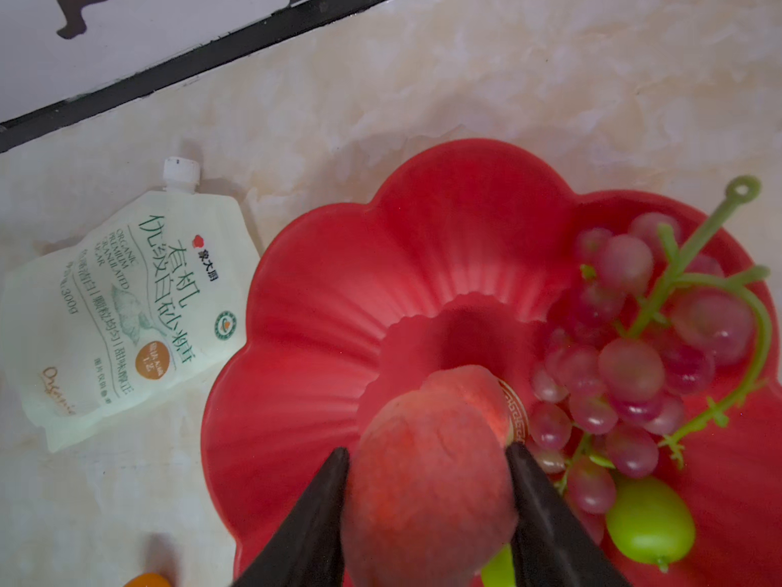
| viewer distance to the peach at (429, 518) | 71 mm. |
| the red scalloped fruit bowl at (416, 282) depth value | 185 mm. |
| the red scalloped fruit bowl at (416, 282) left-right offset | 5 mm to the left. |
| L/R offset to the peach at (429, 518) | 1 mm to the right. |
